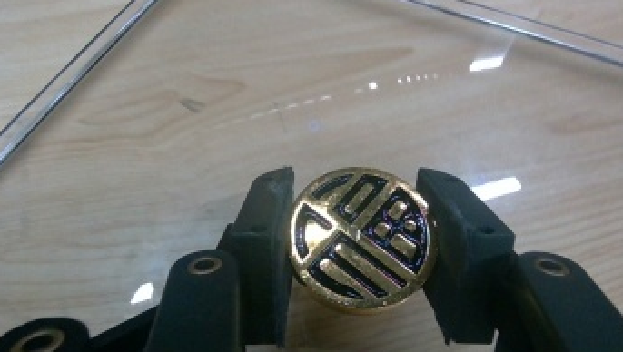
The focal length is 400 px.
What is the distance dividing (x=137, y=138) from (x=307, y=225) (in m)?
0.092

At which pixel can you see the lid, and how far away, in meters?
(296, 80), 0.160 meters

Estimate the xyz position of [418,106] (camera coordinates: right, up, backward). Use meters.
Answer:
(0.042, 0.027, -0.154)

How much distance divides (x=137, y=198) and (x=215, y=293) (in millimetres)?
82

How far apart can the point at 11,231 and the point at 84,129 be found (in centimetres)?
4.2

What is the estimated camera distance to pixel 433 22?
7.06 inches

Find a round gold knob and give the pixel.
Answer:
[360, 238]

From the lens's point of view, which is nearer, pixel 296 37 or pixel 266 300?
pixel 266 300

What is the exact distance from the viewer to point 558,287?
0.207 feet

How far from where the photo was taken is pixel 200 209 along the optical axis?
0.429 ft

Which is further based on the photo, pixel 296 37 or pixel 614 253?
pixel 296 37

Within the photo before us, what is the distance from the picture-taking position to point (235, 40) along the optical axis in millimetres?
172

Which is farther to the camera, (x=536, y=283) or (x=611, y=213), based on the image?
(x=611, y=213)

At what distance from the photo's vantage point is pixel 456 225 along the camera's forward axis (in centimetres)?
7.7

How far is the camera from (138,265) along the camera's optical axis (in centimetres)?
12.1

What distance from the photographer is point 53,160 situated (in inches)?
5.51

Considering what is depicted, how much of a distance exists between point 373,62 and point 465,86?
0.039 meters

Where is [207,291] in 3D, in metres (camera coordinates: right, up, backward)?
(-0.017, -0.019, -0.063)

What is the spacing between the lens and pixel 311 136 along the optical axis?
0.146 meters
